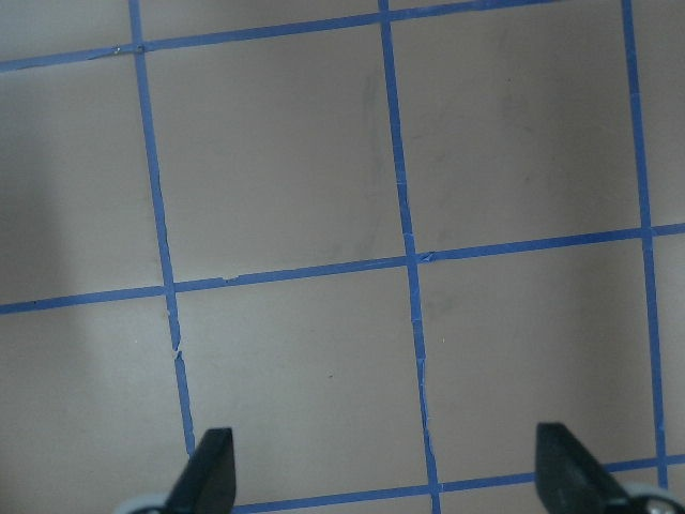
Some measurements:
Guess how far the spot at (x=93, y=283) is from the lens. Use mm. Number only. 495
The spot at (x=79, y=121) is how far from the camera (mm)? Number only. 485
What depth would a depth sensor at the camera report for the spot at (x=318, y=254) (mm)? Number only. 493
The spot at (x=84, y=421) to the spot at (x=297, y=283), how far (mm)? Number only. 260
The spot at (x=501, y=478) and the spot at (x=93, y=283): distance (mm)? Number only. 457
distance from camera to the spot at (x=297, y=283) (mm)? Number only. 495
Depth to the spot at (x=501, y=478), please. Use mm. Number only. 508
